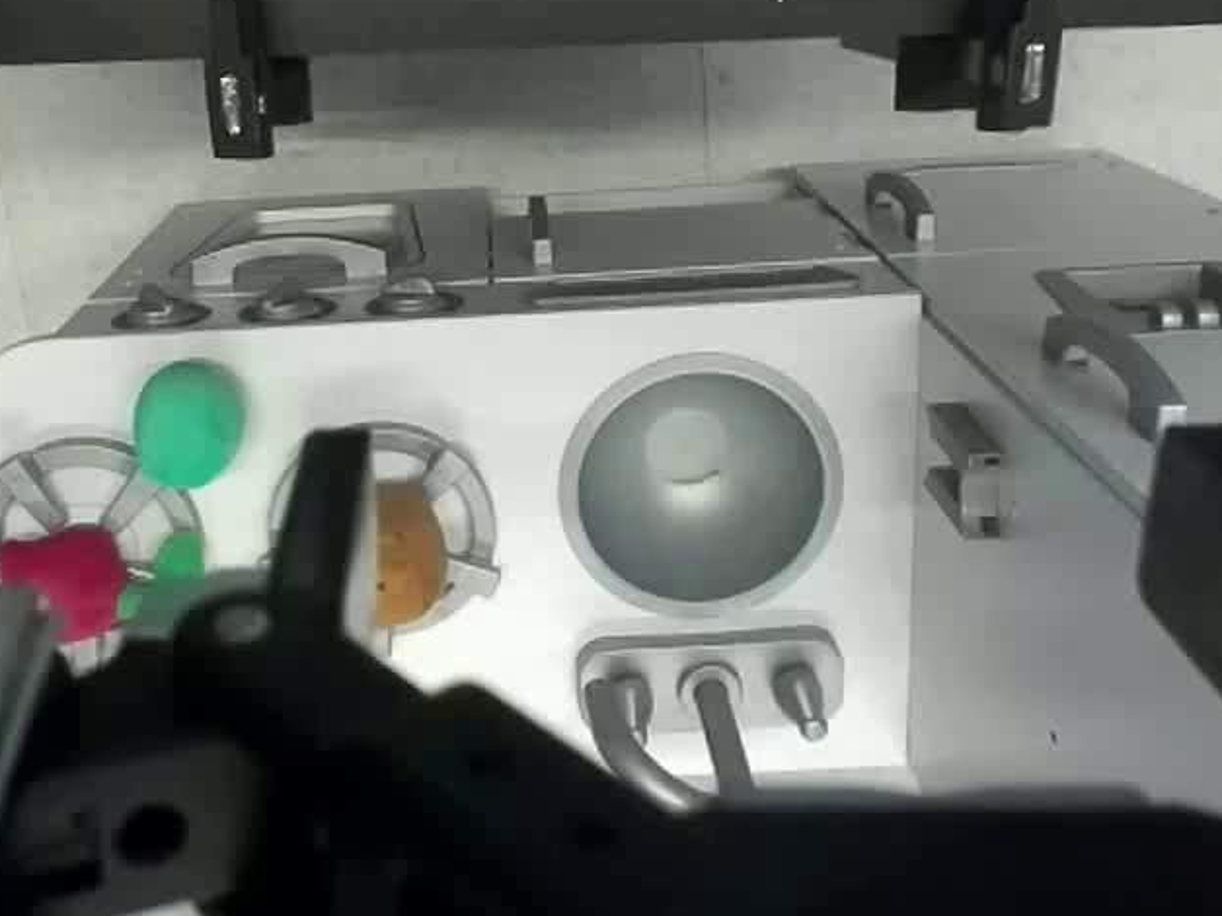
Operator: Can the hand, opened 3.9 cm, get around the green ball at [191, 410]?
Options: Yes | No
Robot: No
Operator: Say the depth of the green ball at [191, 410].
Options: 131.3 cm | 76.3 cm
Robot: 76.3 cm
